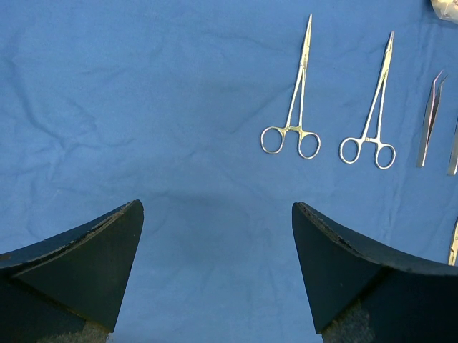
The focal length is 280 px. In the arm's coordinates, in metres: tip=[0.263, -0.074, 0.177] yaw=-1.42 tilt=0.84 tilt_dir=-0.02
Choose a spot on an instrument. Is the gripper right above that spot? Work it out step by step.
Instrument: at (298, 128)
Going straight down, the gripper lands at: (196, 181)
Gap right in the image ≈ 0.113 m
Gap up in the image ≈ 0.060 m
Image right, in the arm's axes = (cos(yaw), sin(yaw)) = (cos(-1.42), sin(-1.42)) = (0.150, -0.989)
Image up, in the arm's axes = (-sin(yaw), cos(yaw)) = (0.989, 0.150)
Move = gap right · image right + gap up · image up = 0.113 · (0.150, -0.989) + 0.060 · (0.989, 0.150) = (0.076, -0.103) m
Target = tip + move = (0.263, -0.074) + (0.076, -0.103) = (0.339, -0.177) m
Length of the move = √(0.076² + (-0.103)²) = 0.128 m
Lined up (within 0.02 m)? 0.128 ≥ 0.02, so no
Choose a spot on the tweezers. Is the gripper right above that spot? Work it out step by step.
Tweezers: at (434, 96)
Going straight down, the gripper lands at: (196, 181)
Gap right in the image ≈ 0.293 m
Gap up in the image ≈ 0.106 m
Image right, in the arm's axes = (cos(yaw), sin(yaw)) = (cos(-1.42), sin(-1.42)) = (0.150, -0.989)
Image up, in the arm's axes = (-sin(yaw), cos(yaw)) = (0.989, 0.150)
Move = gap right · image right + gap up · image up = 0.293 · (0.150, -0.989) + 0.106 · (0.989, 0.150) = (0.149, -0.274) m
Target = tip + move = (0.263, -0.074) + (0.149, -0.274) = (0.412, -0.348) m
Length of the move = √(0.149² + (-0.274)²) = 0.312 m
Lined up (within 0.02 m)? 0.312 ≥ 0.02, so no
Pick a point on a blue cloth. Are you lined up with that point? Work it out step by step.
Blue cloth: at (145, 100)
Going straight down, the gripper lands at: (196, 181)
Gap right in the image ≈ -0.053 m
Gap up in the image ≈ 0.084 m
Image right, in the arm's axes = (cos(yaw), sin(yaw)) = (cos(-1.42), sin(-1.42)) = (0.150, -0.989)
Image up, in the arm's axes = (-sin(yaw), cos(yaw)) = (0.989, 0.150)
Move = gap right · image right + gap up · image up = -0.053 · (0.150, -0.989) + 0.084 · (0.989, 0.150) = (0.075, 0.065) m
Target = tip + move = (0.263, -0.074) + (0.075, 0.065) = (0.338, -0.009) m
Length of the move = √(0.075² + 0.065²) = 0.099 m
Lined up (within 0.02 m)? 0.099 ≥ 0.02, so no
